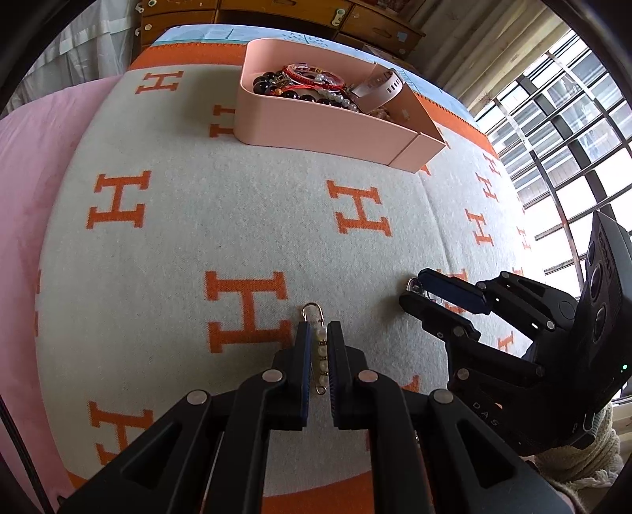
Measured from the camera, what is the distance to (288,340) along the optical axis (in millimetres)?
130

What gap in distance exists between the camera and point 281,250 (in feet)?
0.47

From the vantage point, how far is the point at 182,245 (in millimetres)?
124

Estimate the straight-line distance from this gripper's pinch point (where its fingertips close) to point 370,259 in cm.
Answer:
6.5

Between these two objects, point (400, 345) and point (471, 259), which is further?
point (471, 259)

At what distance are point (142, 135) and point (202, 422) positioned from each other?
0.639 ft

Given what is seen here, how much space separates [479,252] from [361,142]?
0.564 ft

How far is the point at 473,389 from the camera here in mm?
92

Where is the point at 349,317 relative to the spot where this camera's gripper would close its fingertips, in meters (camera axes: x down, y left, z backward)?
(-0.005, -0.022, -0.015)

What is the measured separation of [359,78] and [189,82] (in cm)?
18.6

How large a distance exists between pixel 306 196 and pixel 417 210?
0.10 m

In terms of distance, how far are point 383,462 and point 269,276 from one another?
0.11m

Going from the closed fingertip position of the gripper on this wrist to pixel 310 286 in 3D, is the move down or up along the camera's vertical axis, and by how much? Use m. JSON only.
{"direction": "up", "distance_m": 0.024}

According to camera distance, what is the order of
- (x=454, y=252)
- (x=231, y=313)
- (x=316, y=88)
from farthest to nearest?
(x=454, y=252) > (x=316, y=88) > (x=231, y=313)

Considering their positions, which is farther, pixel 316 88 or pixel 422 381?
pixel 316 88

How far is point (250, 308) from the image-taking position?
5.02 inches

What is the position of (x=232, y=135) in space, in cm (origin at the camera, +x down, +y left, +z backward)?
(-10.1, 6.2, -15.7)

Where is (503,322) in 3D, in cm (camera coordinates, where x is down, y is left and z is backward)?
(6.0, -21.1, -20.6)

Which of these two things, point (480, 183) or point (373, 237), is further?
point (480, 183)

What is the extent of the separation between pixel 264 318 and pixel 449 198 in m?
0.22

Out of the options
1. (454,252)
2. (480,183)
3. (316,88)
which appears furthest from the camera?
(480,183)

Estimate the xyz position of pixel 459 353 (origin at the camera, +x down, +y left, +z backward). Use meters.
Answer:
(0.048, -0.082, -0.114)

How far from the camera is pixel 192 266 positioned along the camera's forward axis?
0.12 m

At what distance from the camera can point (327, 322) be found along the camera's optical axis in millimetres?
140

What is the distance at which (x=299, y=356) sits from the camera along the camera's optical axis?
8.6cm

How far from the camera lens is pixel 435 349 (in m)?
0.16

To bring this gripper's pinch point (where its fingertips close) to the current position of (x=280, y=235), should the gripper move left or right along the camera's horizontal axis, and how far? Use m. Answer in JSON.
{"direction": "left", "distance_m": 0.021}
